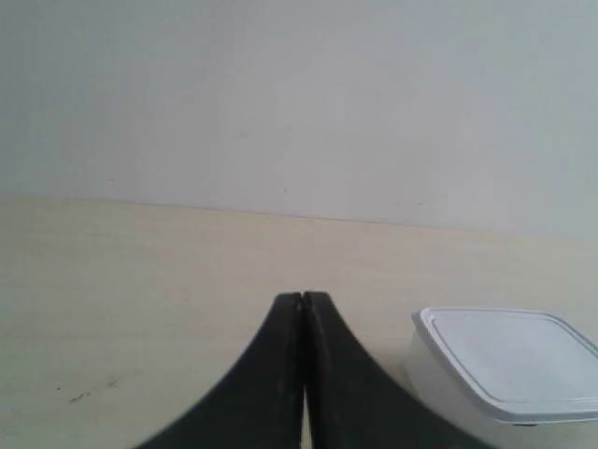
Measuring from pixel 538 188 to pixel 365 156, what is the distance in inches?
14.02

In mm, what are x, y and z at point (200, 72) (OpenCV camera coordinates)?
(-127, -172, 605)

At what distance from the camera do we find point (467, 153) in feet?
2.524

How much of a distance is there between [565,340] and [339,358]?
1.489 ft

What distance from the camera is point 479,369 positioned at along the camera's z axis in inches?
14.91

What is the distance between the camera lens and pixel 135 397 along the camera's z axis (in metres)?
0.356

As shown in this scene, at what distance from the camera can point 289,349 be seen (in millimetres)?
87

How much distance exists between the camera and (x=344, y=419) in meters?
0.064

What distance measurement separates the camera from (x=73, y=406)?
1.108ft

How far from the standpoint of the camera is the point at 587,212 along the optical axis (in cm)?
90.5

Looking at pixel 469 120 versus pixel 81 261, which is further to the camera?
pixel 469 120

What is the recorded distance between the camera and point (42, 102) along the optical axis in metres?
0.574

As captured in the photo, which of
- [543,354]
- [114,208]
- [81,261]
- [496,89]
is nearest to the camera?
[543,354]

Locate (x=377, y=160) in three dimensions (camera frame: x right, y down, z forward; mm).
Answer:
(128, -69, 730)

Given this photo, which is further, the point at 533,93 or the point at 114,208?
the point at 533,93

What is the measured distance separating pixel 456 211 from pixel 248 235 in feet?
1.291

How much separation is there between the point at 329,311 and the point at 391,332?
1.390ft

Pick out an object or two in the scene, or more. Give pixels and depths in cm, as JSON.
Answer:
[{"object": "wall", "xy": [299, 94], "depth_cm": 65.0}, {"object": "white container", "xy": [509, 369], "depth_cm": 38.8}, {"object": "table", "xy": [141, 282], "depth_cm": 49.0}]
